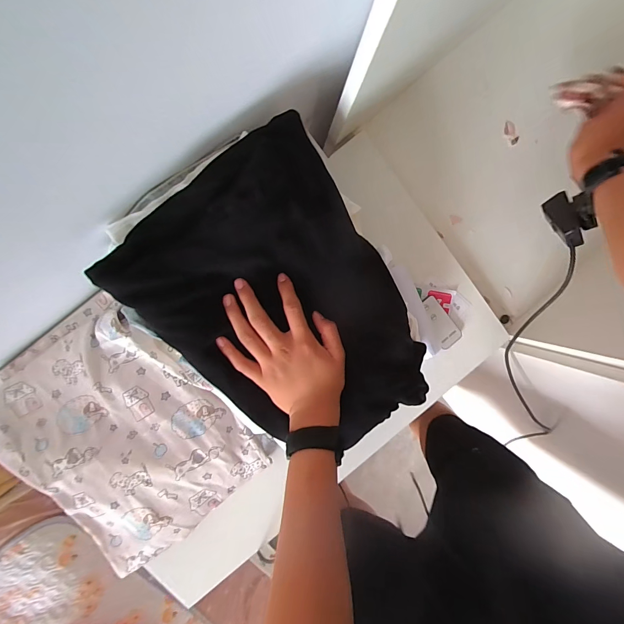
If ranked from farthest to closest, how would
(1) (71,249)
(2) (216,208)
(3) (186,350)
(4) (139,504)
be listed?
(1) (71,249) > (4) (139,504) > (3) (186,350) > (2) (216,208)

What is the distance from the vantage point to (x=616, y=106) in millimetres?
403

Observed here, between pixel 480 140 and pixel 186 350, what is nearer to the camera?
pixel 186 350

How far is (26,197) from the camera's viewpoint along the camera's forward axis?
0.575 metres

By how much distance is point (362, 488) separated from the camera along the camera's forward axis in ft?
4.221

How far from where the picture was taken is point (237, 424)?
0.446 metres

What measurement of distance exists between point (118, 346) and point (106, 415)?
0.099m

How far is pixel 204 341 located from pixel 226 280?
0.230 ft

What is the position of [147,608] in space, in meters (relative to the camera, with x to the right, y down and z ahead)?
(-0.389, 0.701, 0.757)

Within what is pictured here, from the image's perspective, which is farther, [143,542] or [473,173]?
[473,173]

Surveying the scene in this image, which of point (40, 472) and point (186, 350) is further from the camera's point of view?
point (40, 472)

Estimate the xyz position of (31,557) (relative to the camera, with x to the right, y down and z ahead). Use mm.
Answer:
(-604, 529, 690)

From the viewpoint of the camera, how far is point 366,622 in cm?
45.9

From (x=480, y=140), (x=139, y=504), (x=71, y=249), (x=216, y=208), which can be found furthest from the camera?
(x=71, y=249)

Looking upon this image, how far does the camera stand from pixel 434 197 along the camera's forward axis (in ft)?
1.618

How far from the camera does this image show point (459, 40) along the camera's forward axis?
18.90 inches

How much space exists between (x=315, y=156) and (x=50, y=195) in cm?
58.8

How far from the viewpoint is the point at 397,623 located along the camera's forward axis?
443 millimetres

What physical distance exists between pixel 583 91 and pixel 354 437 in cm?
56.7

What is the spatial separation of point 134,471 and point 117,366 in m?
0.139

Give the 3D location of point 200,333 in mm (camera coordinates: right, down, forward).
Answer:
(-119, 23, 344)

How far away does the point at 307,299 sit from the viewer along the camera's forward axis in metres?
0.376

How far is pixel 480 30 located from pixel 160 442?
75.4 cm
